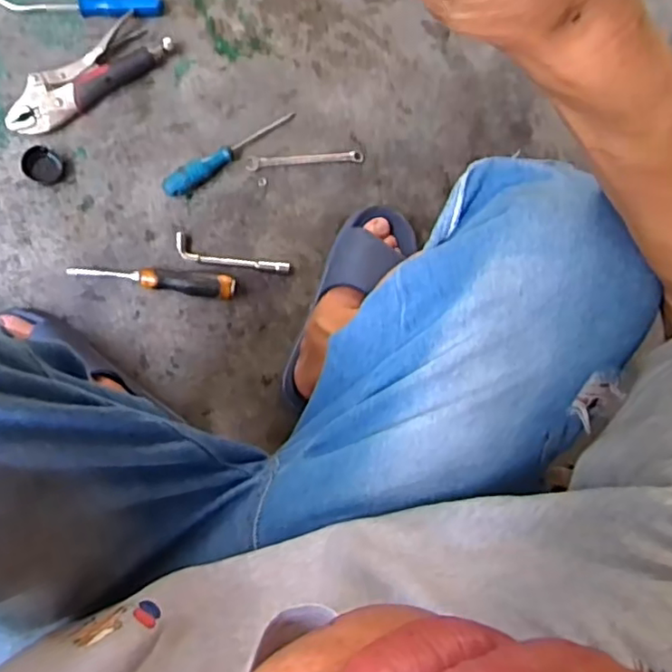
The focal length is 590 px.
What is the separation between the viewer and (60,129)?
713 mm

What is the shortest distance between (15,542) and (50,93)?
1.901 ft

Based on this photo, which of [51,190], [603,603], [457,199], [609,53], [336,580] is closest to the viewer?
[609,53]

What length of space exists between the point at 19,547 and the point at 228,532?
14.3cm

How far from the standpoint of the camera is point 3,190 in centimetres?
69.9

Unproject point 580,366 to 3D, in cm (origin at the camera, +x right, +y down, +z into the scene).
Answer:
(13.8, 1.7, 33.1)

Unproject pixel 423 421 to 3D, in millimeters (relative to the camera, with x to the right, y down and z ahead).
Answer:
(54, 53, 365)

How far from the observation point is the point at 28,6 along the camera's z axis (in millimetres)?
725

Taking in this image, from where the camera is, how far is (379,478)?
38.5cm

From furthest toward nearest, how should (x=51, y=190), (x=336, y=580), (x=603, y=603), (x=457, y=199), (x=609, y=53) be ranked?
(x=51, y=190)
(x=457, y=199)
(x=336, y=580)
(x=603, y=603)
(x=609, y=53)

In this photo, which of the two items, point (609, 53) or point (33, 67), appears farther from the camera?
point (33, 67)

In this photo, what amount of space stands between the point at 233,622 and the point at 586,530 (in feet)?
0.637

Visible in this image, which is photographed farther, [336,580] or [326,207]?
[326,207]

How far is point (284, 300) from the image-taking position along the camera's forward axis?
0.755 meters

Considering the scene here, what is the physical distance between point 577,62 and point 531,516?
21.4 centimetres

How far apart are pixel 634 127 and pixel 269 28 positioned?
0.679 metres

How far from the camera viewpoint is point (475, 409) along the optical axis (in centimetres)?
35.0

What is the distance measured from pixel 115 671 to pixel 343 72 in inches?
29.23

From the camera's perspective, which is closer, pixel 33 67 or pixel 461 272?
pixel 461 272

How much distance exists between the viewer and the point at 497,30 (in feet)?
0.606

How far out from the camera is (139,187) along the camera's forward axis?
2.410 feet

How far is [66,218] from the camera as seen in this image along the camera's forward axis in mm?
713

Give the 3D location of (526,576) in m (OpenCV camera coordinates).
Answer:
(0.092, 0.115, 0.282)
